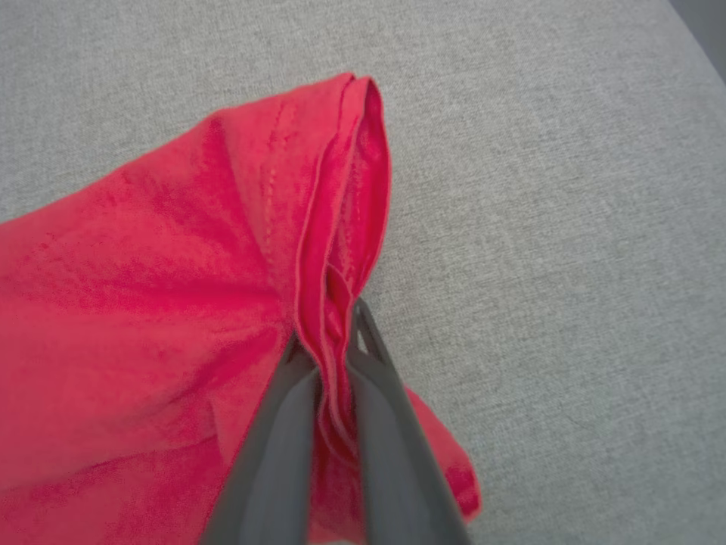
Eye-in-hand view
Input: If I'm looking through this camera, how far away is the spot at (x=188, y=292), in inches?
Output: About 5.0 inches
Input: Checking: how far is the spot at (x=710, y=312) from my camera right now, in inches?
Output: About 6.0 inches
Input: Give the depth of the spot at (x=119, y=279) relative to the camera. Use inches.
Output: About 5.1 inches
